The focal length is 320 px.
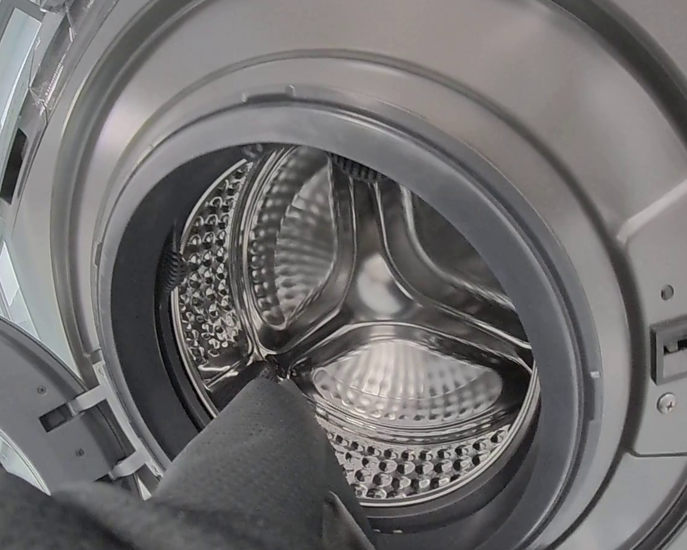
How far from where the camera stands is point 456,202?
4.03 inches

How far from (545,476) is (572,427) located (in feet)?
0.09

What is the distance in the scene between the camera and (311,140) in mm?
114

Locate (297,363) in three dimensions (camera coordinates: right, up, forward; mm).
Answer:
(-76, -150, 517)

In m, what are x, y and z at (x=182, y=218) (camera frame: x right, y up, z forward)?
(-0.119, 0.046, 0.218)

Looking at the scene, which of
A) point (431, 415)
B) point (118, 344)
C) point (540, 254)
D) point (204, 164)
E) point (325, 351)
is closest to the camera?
point (540, 254)

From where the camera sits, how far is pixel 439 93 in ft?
0.33

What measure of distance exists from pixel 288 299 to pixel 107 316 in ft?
1.03

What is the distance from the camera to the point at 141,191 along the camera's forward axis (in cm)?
15.0

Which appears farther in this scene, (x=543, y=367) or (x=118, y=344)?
(x=118, y=344)

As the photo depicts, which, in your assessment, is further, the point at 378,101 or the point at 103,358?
the point at 103,358

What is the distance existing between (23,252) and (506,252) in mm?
425

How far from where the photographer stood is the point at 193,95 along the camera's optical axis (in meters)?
0.13

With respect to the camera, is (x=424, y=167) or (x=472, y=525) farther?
(x=472, y=525)

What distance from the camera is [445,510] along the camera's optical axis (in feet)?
0.63

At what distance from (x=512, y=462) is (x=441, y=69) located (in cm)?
21.0

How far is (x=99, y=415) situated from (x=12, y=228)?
0.24 meters

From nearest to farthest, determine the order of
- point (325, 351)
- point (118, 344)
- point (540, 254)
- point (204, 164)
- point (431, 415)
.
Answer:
point (540, 254), point (204, 164), point (118, 344), point (431, 415), point (325, 351)

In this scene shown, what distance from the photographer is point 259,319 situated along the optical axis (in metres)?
0.53

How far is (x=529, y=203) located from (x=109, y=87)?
0.22 m

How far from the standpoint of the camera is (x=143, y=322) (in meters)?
0.23

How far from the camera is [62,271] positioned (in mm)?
214

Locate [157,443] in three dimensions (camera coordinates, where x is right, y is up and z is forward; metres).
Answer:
(-0.160, -0.146, 0.219)
